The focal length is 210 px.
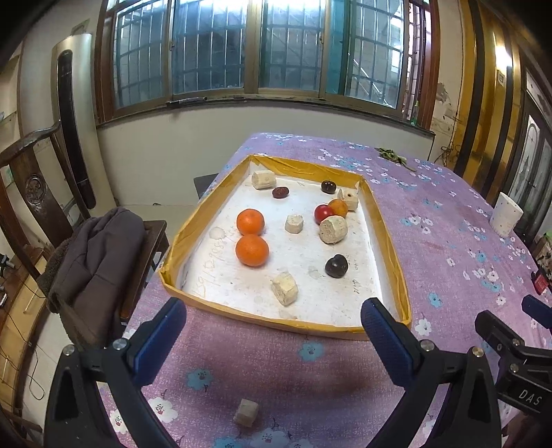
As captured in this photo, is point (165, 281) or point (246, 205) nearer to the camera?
point (165, 281)

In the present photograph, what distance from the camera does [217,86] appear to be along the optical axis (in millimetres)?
1262

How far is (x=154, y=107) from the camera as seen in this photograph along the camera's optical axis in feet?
3.97

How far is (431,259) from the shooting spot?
0.840ft

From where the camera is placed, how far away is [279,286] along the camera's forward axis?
183 mm

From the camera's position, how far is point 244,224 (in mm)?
251

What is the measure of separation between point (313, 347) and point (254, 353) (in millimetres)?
52

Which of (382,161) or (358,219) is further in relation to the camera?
(382,161)

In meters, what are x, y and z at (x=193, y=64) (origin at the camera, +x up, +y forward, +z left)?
(1.323, 1.137, 0.608)

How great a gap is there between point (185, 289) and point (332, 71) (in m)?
1.56

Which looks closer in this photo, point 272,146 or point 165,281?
point 165,281

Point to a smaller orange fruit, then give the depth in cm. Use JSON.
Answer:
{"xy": [339, 207], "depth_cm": 30.1}

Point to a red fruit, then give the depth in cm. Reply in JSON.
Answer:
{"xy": [323, 213], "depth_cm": 28.5}

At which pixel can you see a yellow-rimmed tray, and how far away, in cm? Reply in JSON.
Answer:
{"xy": [286, 324], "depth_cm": 14.3}

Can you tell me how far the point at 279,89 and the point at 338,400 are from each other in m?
1.56

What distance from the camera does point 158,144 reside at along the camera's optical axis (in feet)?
4.37

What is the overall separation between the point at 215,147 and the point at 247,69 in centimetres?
61.9

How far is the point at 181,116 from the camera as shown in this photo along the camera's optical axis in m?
1.21

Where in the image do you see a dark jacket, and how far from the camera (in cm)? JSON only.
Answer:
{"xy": [93, 265], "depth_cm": 44.2}

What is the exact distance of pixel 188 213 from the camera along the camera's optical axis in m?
1.63

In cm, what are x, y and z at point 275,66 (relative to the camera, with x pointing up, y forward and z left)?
(118.7, 111.8, -2.4)
